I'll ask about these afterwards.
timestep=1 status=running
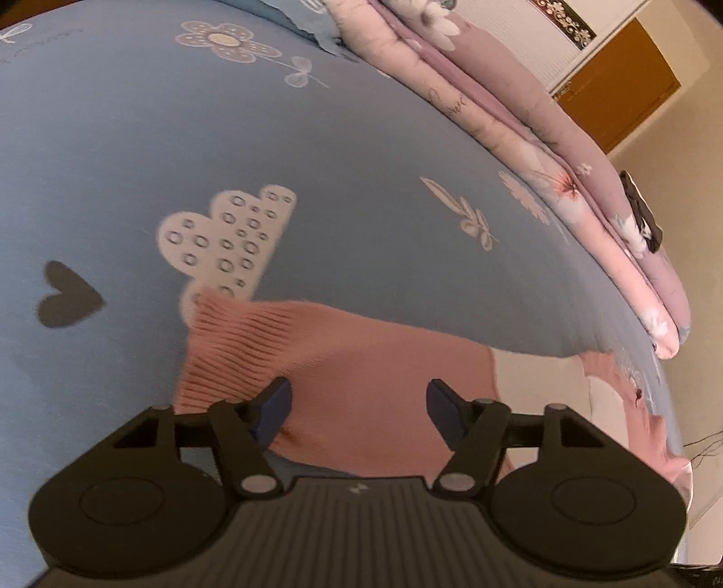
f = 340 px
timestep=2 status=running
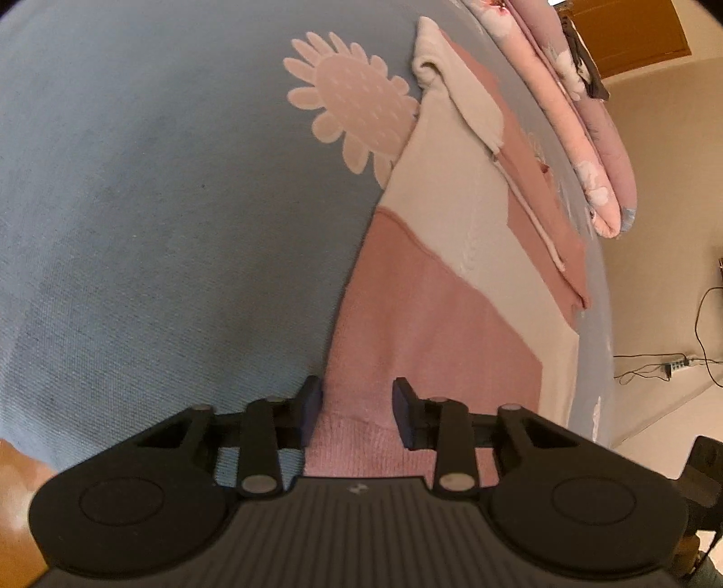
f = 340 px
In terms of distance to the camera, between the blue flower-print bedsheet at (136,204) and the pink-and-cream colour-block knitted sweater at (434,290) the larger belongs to the pink-and-cream colour-block knitted sweater.
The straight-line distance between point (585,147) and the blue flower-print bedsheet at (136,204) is 1.094 m.
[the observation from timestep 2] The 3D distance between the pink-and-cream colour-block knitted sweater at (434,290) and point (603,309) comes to 0.832 m.
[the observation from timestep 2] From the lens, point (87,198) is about 0.085 m away.
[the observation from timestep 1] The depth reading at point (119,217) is 0.157 m.
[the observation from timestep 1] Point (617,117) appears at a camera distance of 1.696 m.
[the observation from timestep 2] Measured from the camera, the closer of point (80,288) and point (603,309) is point (80,288).
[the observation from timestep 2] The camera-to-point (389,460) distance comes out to 0.147 m.
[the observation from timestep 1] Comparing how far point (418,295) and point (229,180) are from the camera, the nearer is point (229,180).
